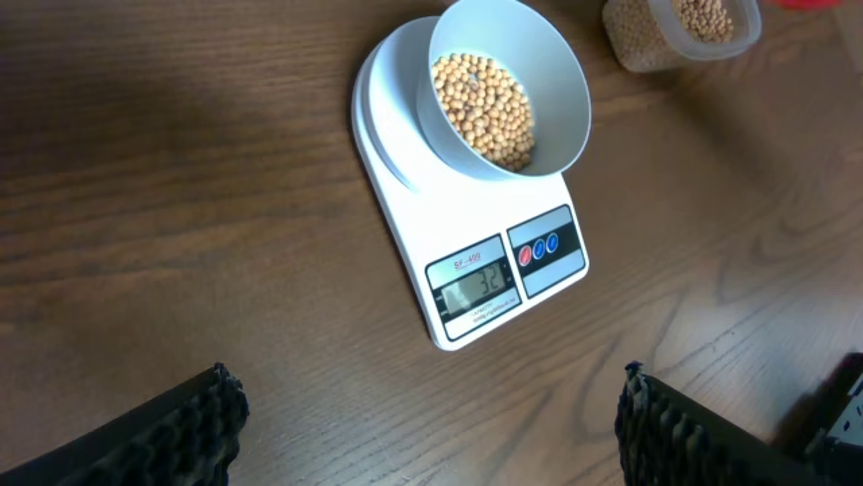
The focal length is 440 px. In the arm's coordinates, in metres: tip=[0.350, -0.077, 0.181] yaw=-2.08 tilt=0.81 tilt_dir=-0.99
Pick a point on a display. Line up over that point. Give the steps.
Display: at (480, 282)
Where the gripper would land: (293, 368)
Gap right in the picture ≈ 0.120 m
Gap up in the picture ≈ 0.058 m
Picture right, in the arm's axes = (cos(yaw), sin(yaw)) = (cos(-2.08), sin(-2.08)) = (-0.487, -0.873)
Picture up, in the arm's axes = (-sin(yaw), cos(yaw)) = (0.873, -0.487)
Move = gap right · picture right + gap up · picture up = 0.120 · (-0.487, -0.873) + 0.058 · (0.873, -0.487) = (-0.008, -0.133) m
Goal = tip + move = (0.350, -0.077) + (-0.008, -0.133) = (0.342, -0.210) m
Distance to move = √((-0.008)² + (-0.133)²) = 0.133 m
Lined up before moving (within 0.02 m)? 0.133 ≥ 0.02, so no
